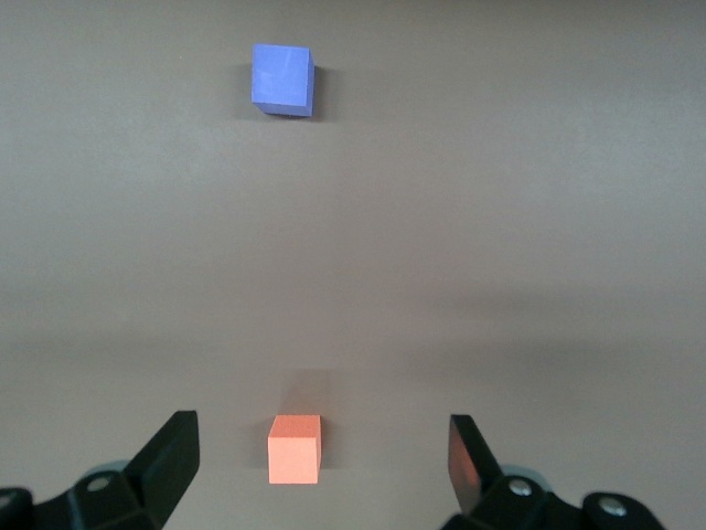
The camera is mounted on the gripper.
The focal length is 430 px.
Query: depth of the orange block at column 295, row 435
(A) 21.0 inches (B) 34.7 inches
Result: A
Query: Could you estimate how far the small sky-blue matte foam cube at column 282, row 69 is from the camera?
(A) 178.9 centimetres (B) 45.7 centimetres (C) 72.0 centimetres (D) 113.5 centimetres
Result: B
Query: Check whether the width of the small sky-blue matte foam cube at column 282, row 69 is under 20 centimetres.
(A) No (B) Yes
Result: B
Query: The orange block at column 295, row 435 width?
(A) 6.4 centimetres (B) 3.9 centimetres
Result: A
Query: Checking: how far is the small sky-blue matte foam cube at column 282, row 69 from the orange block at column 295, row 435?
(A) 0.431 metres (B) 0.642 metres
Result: A
